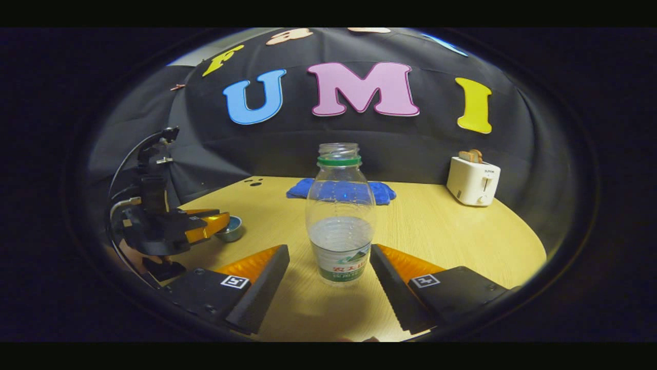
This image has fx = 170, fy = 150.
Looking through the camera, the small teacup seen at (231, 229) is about 30 cm away.
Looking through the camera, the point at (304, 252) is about 29 cm away.
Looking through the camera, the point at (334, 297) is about 18 cm away.
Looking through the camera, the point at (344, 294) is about 19 cm away.
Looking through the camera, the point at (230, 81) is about 48 cm away.
